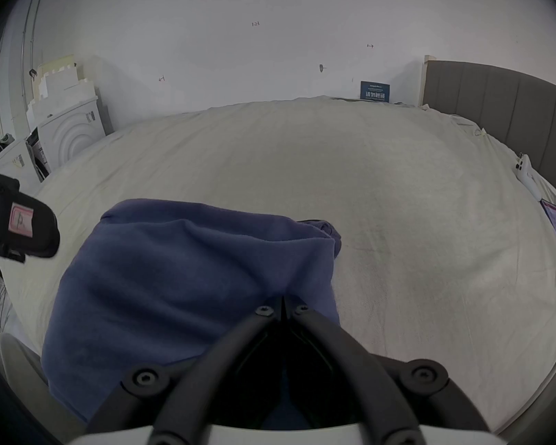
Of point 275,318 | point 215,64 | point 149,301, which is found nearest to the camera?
point 275,318

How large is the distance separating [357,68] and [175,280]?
118.3 centimetres

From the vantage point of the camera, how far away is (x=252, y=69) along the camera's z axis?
838 millimetres

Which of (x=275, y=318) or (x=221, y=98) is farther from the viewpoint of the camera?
(x=221, y=98)

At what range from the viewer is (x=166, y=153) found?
356 mm

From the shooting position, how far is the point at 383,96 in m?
0.842

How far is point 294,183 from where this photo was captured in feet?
0.765

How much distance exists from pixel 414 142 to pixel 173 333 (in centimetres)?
47.3

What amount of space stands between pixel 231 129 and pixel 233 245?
398 mm

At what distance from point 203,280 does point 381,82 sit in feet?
3.986

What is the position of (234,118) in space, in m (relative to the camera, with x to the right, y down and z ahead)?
(-0.135, -0.311, 0.528)

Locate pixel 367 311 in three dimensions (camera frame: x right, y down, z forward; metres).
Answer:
(0.061, 0.062, 0.117)

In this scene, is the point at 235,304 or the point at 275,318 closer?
the point at 275,318

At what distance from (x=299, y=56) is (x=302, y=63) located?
0.046 metres

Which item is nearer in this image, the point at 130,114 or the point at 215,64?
the point at 215,64

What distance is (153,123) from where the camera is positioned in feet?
2.581

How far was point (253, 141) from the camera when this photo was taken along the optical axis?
34.7 cm

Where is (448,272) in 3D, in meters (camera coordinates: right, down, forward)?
(0.148, 0.046, 0.124)

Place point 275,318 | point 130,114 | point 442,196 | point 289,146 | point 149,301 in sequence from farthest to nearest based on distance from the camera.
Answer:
1. point 130,114
2. point 289,146
3. point 442,196
4. point 149,301
5. point 275,318

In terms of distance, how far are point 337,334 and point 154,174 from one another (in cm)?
35.2

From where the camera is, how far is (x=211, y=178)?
25.8 centimetres

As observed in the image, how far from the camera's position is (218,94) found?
37.14 inches

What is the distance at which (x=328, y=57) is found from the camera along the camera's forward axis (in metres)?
0.755
